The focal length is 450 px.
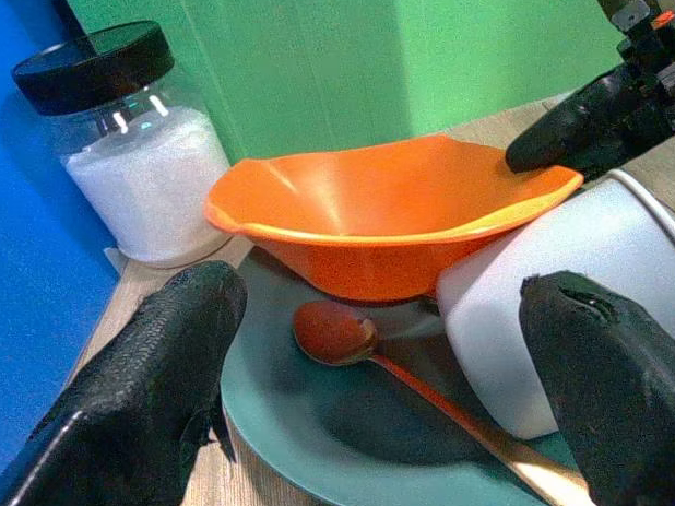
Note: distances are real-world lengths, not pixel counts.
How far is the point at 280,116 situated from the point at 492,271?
28.2 cm

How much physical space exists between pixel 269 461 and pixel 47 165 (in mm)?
268

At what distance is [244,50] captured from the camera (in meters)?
0.35

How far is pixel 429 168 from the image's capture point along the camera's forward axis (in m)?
0.29

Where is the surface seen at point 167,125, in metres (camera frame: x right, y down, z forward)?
(-0.114, -0.086, 0.298)

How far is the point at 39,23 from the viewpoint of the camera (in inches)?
13.29

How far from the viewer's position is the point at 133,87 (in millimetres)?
270

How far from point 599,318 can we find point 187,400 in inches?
2.71

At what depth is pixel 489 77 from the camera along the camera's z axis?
0.40 metres

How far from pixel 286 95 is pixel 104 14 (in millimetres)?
144

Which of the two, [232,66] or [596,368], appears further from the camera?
[232,66]

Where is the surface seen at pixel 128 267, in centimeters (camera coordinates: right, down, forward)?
(-16.9, 1.2, 35.9)

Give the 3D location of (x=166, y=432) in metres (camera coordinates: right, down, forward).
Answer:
(-0.025, 0.026, 0.065)

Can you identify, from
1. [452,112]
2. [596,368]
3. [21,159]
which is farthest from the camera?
[452,112]

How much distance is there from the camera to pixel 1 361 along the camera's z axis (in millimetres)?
246

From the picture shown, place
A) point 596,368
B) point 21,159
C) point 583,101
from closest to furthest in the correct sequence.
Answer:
point 596,368, point 583,101, point 21,159

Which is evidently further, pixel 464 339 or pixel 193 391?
pixel 464 339

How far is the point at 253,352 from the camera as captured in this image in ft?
0.73

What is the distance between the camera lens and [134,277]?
1.156 ft

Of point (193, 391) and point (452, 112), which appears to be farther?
point (452, 112)

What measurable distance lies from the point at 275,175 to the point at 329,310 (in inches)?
4.24

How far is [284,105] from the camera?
1.257 ft

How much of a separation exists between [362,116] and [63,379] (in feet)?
1.00
